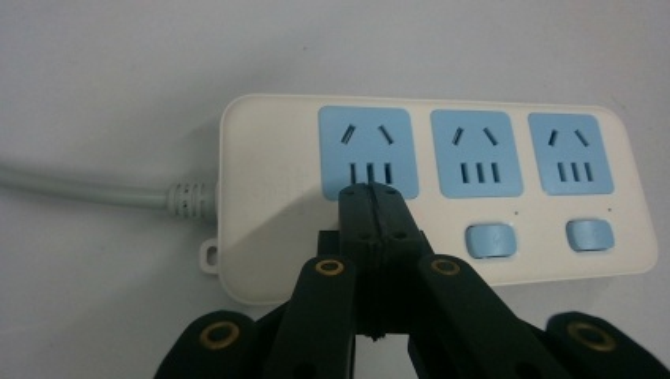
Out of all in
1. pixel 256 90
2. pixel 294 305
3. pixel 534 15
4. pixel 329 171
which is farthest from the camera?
pixel 534 15

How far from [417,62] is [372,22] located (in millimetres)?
30

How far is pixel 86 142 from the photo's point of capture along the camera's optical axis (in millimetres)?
135

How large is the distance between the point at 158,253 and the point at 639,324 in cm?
21.4

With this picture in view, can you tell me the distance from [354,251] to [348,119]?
0.198 feet

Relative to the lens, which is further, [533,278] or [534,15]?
[534,15]

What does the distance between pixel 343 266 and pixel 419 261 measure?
16 millimetres

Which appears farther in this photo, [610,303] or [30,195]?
[610,303]

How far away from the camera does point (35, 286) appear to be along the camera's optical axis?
121 millimetres

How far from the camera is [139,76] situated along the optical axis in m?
0.144

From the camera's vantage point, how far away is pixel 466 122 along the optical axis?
5.16 inches

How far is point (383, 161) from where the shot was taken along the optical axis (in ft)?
0.398

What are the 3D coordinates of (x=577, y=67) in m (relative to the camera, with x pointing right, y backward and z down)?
(0.133, -0.187, -0.068)

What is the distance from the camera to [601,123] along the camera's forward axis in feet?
0.471

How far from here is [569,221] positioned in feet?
0.424

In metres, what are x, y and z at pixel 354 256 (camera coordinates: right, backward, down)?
(0.004, -0.077, 0.015)

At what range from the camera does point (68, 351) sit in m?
0.119

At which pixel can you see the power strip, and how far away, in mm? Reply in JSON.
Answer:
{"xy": [441, 196], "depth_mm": 122}
